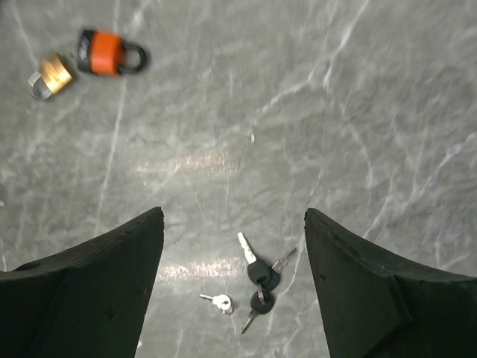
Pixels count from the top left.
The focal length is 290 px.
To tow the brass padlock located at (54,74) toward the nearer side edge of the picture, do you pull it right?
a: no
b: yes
a

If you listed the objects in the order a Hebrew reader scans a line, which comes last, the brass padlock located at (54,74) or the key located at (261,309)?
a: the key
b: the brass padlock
b

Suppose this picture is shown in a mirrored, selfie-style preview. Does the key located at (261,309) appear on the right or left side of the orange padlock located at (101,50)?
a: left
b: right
a

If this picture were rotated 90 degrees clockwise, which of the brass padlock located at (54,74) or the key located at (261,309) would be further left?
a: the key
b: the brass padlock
a

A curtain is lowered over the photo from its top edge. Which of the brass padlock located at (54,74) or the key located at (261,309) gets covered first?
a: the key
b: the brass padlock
b

